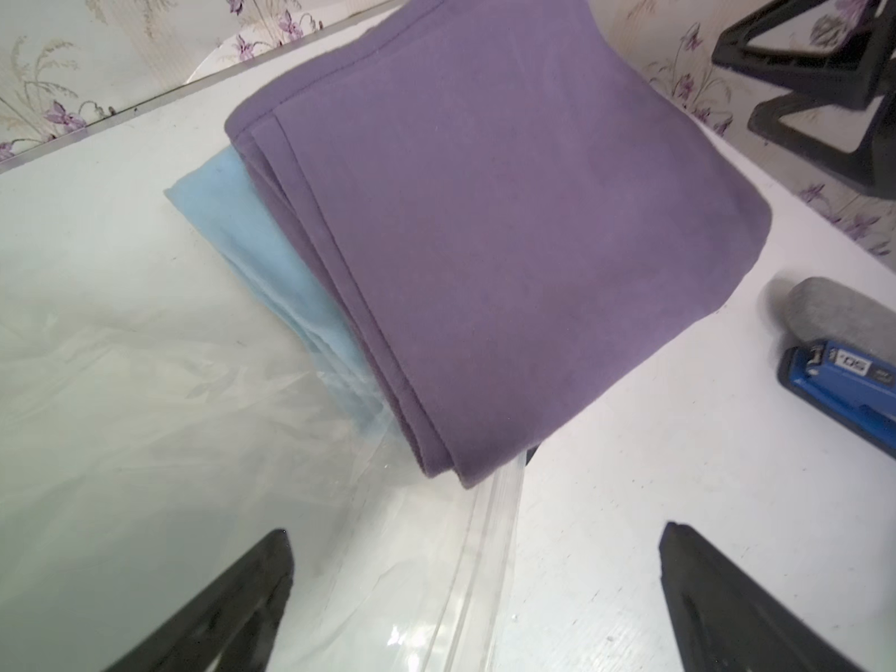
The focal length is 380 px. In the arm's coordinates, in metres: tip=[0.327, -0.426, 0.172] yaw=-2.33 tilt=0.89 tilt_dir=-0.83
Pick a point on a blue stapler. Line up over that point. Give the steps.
Blue stapler: at (883, 401)
Spot straight below the gripper: (463, 525)
Gap right in the picture ≈ 0.293 m
Gap up in the picture ≈ 0.072 m
Picture right, in the arm's axes = (cos(yaw), sin(yaw)) = (cos(-2.33), sin(-2.33)) = (-0.688, -0.725)
Picture up, in the arm's axes = (-sin(yaw), cos(yaw)) = (0.725, -0.688)
Move = gap right * picture right + gap up * picture up = 0.293 * (-0.688, -0.725) + 0.072 * (0.725, -0.688) = (-0.149, -0.262) m
Target = tip + move = (0.327, -0.426) + (-0.149, -0.262) = (0.178, -0.688) m
Distance to move = sqrt((-0.149)^2 + (-0.262)^2) = 0.301 m
Lined up before moving (within 0.02 m)? 0.301 >= 0.02, so no
